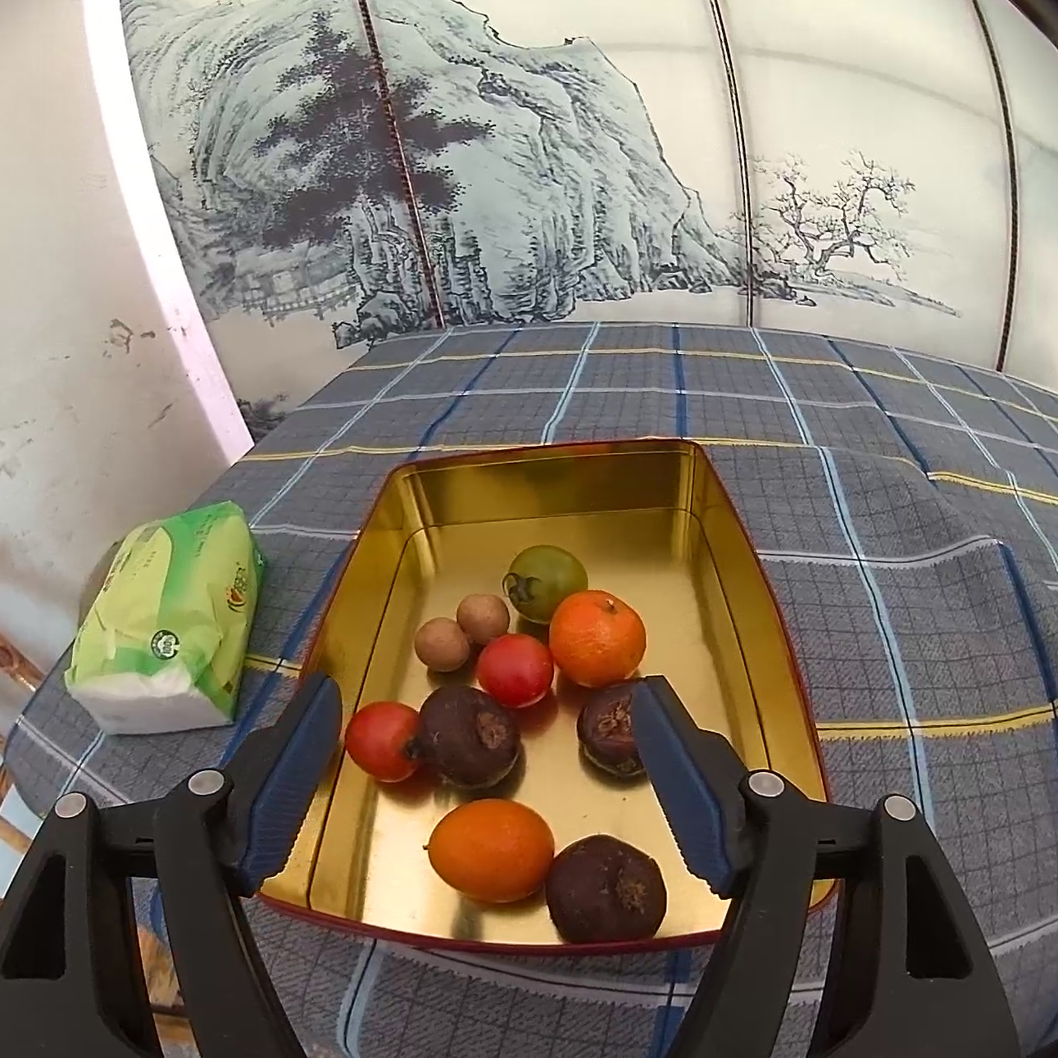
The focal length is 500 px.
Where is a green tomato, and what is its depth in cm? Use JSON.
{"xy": [546, 581], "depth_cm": 22.1}
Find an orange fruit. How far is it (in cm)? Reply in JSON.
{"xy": [492, 850], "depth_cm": 13.3}
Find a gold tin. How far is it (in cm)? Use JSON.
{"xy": [745, 566], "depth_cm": 19.4}
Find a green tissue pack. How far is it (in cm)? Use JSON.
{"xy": [171, 616], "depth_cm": 21.7}
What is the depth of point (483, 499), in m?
0.296
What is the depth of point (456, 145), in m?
0.556
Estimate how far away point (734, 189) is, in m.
0.515
